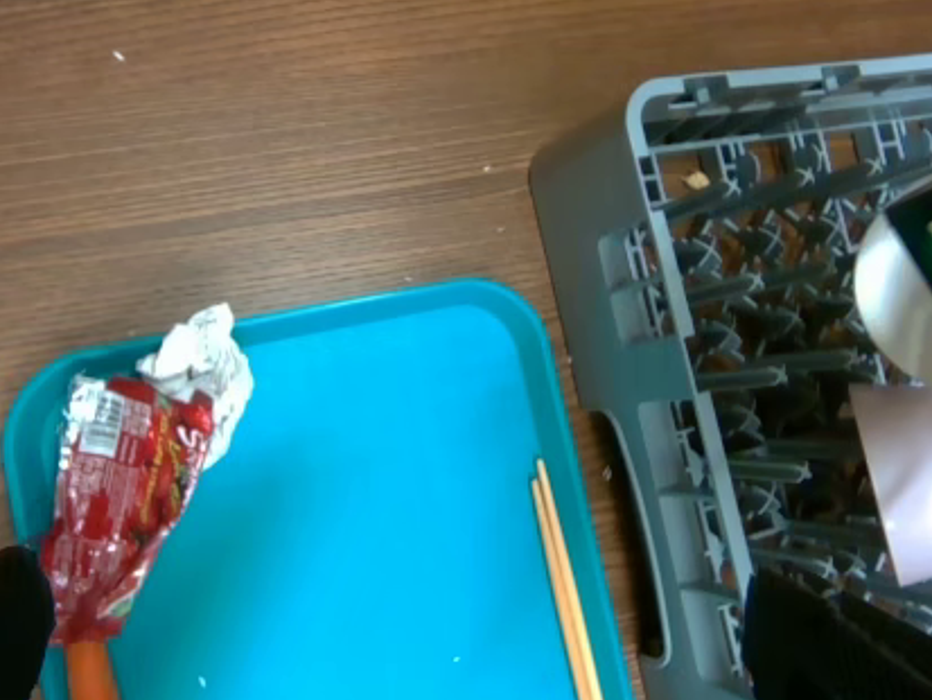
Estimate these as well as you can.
Q1. Whether the teal tray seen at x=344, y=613 is to the gripper's right. Return a boolean.
A1. False

Q2. What's the approach-axis offset to the red snack wrapper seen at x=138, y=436 from the fingertips in mm? Leave out the unit.
A2. 228

Q3. Along the approach vector, what's the offset from the TCP to the teal tray in mm? Leave out the unit.
A3. 224

Q4. Do you need to move left to be aligned with the red snack wrapper? Return a boolean.
A4. True

